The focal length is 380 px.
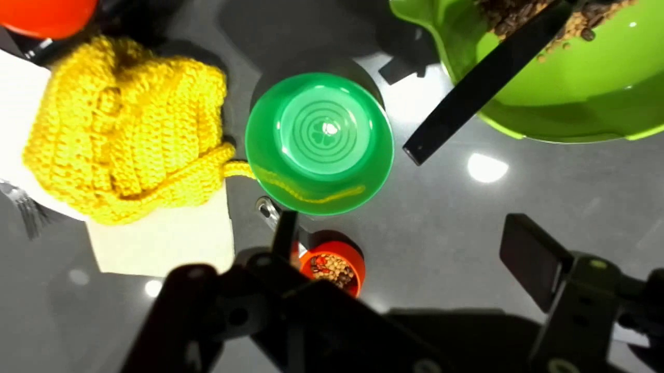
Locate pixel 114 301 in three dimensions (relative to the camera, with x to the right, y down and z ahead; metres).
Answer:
(-0.275, 0.143, 0.478)

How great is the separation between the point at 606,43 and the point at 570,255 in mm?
230

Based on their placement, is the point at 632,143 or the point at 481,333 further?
the point at 632,143

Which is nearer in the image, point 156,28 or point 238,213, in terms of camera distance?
point 156,28

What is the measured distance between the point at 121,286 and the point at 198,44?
316 mm

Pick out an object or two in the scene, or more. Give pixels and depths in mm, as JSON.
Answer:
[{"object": "black utensil", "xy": [482, 85], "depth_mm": 227}, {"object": "green bowl", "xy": [321, 163], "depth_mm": 357}]

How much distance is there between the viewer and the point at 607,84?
10.79 inches

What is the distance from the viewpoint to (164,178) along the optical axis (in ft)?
1.110

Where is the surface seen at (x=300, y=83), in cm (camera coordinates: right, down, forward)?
(-2.8, -8.8, 32.1)

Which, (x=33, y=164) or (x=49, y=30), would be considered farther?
(x=33, y=164)

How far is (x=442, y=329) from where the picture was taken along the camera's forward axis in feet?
0.294

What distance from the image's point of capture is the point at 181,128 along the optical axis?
1.053 ft

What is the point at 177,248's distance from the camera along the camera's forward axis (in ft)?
1.401

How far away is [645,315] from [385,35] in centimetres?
25.8

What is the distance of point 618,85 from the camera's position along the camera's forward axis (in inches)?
10.66

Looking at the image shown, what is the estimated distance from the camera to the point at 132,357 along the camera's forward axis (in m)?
0.078

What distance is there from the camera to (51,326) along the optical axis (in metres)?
0.515

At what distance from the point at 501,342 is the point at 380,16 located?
0.275 m
